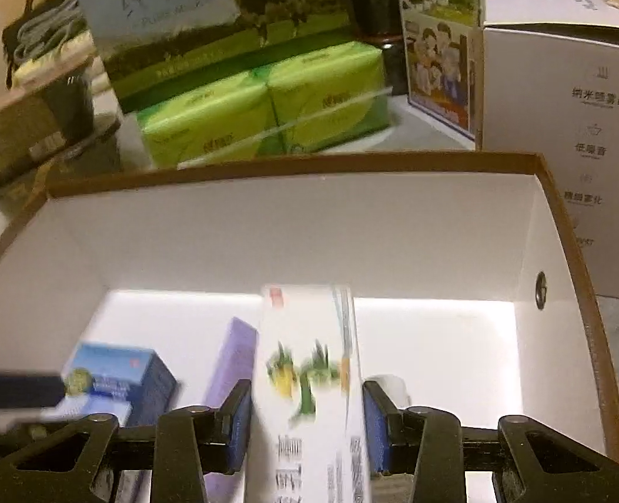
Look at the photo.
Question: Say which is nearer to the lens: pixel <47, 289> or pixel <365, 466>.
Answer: pixel <365, 466>

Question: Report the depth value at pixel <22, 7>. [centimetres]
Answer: 108.6 centimeters

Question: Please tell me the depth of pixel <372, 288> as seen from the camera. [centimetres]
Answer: 29.9 centimeters

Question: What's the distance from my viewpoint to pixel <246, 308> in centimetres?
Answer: 32.4 centimeters

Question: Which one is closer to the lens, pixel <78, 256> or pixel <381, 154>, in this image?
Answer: pixel <381, 154>

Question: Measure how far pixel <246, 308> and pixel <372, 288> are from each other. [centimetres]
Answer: 9.5 centimeters

